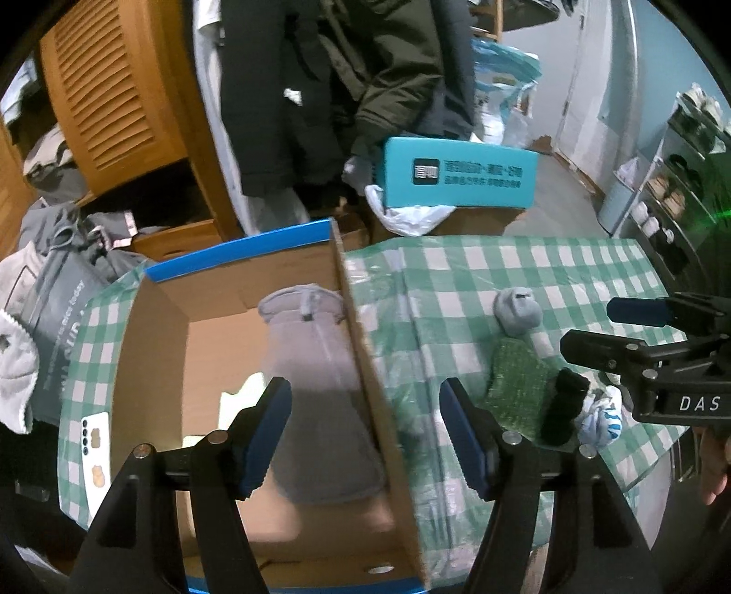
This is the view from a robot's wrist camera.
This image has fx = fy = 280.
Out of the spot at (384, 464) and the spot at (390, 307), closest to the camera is the spot at (384, 464).
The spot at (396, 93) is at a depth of 367 mm.
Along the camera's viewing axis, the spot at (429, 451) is 228 mm out.
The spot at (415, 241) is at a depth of 365 mm.
